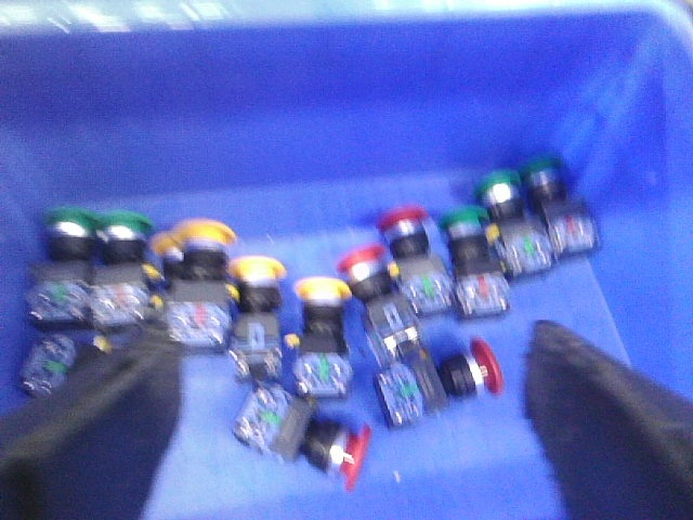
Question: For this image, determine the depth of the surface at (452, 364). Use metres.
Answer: 0.339 m

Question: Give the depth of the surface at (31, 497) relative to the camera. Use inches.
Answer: 2.4 in

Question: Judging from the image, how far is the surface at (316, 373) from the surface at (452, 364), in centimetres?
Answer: 8.6 cm

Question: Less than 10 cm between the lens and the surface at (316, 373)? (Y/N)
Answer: N

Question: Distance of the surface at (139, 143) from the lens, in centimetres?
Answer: 34.3 cm

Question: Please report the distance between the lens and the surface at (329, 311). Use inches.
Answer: 13.7 in

